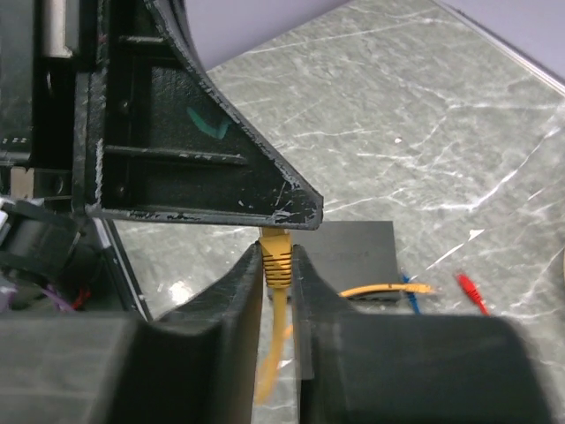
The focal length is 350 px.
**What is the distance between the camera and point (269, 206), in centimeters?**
Relative to the camera, point (269, 206) sits at a depth of 13.4 centimeters.

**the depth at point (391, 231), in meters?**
The range from the camera to point (391, 231) is 0.442 meters.

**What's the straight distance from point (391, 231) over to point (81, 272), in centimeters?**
The distance of point (391, 231) from point (81, 272) is about 39.8 centimeters.

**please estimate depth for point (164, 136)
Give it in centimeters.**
The distance from the camera to point (164, 136) is 12.8 centimeters.

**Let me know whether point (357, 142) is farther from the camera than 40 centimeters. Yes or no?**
Yes

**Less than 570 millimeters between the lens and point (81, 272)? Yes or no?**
Yes

